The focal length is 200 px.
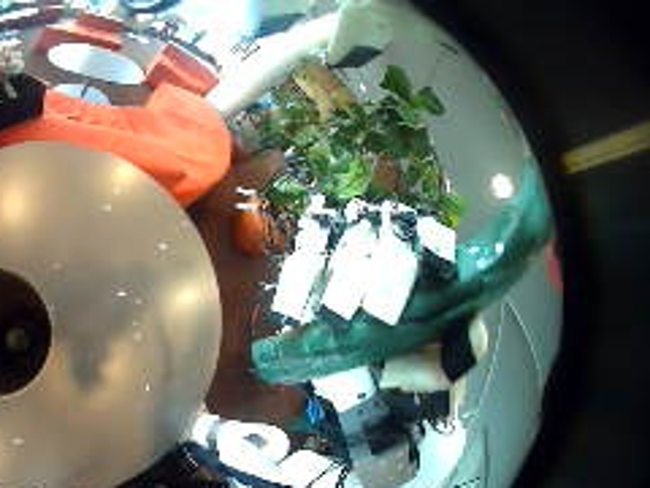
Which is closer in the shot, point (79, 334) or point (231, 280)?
point (79, 334)

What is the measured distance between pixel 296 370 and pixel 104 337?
413mm

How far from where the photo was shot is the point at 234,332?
1.560 metres

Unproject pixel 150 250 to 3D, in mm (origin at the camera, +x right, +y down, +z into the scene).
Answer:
(-432, -6, 393)

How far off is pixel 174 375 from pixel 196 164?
59.20 inches

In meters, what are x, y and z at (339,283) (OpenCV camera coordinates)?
(0.008, 0.019, 0.106)

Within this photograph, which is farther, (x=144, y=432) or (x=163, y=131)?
(x=163, y=131)

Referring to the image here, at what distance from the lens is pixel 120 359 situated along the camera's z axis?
21.1cm

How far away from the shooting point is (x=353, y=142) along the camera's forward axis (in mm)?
2021

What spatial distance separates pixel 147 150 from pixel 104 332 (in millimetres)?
843

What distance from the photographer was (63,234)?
18.0 cm

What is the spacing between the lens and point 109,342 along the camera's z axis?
0.203 m

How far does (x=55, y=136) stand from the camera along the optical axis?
0.254 m

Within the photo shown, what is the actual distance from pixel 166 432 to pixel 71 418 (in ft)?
0.776

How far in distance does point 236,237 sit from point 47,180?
1805 millimetres

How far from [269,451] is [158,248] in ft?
1.929

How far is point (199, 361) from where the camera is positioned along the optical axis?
41.1cm

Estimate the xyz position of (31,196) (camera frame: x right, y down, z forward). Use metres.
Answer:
(-0.548, -0.175, 0.119)

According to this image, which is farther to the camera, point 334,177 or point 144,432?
point 334,177

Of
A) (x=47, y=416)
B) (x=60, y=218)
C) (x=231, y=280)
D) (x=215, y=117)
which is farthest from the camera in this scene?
(x=215, y=117)

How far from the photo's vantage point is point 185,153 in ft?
4.104

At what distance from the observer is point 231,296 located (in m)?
1.685

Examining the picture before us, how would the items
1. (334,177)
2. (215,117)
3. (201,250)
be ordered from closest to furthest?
(201,250), (334,177), (215,117)
